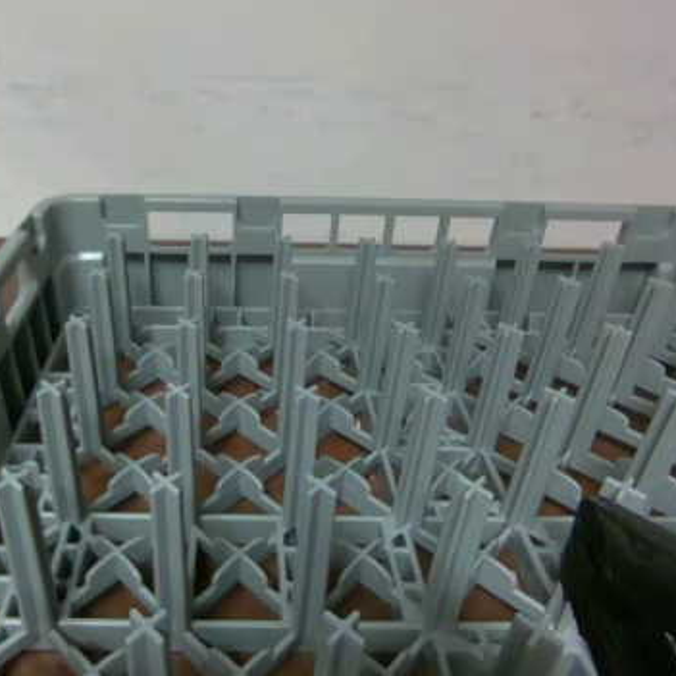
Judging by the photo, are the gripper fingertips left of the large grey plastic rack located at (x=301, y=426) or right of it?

Left.

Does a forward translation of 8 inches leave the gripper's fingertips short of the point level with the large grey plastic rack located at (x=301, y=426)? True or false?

False.

